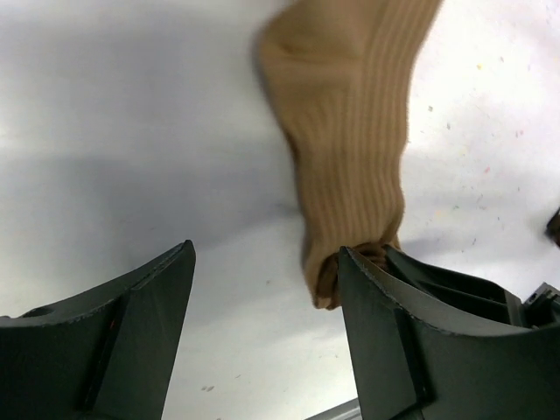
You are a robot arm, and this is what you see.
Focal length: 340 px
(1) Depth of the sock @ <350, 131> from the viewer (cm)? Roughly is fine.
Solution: 17 cm
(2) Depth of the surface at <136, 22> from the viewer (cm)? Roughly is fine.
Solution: 11 cm
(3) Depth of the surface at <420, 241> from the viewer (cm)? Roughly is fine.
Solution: 27 cm
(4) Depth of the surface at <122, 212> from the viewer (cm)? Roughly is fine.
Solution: 14 cm
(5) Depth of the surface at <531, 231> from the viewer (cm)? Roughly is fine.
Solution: 38 cm
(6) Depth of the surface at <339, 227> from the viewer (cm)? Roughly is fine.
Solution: 19 cm
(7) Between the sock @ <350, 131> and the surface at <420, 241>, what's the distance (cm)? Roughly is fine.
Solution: 14 cm
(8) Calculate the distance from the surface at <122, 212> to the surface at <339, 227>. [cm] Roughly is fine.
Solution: 11 cm
